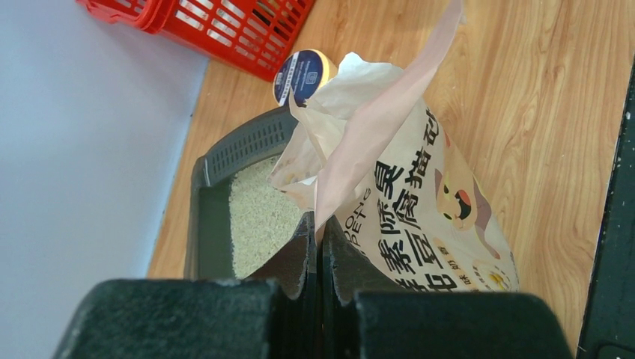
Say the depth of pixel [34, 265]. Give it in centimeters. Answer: The camera is 56 centimeters from pixel [34, 265].
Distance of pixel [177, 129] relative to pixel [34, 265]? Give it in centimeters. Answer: 35 centimeters or so.
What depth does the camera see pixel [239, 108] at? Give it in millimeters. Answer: 625 millimeters, roughly.
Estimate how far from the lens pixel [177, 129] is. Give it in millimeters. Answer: 719 millimeters.
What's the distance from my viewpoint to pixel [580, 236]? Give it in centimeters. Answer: It's roughly 30 centimeters from the lens.
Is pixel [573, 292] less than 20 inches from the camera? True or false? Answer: true
